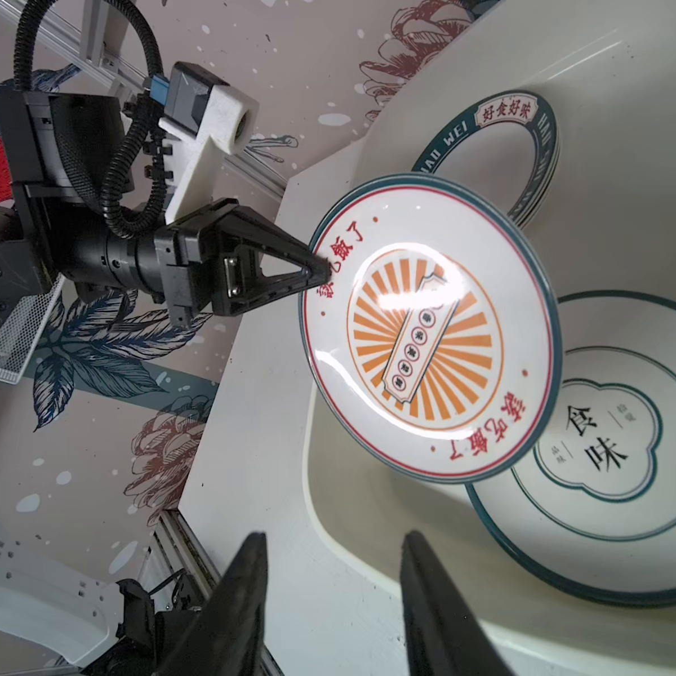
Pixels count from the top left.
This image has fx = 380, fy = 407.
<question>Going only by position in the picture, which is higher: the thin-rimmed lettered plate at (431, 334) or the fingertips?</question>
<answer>the thin-rimmed lettered plate at (431, 334)</answer>
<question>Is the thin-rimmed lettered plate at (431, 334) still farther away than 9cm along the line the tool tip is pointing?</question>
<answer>yes</answer>
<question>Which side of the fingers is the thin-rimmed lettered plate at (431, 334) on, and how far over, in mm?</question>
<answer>62 right</answer>
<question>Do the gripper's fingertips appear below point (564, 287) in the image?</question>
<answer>yes</answer>
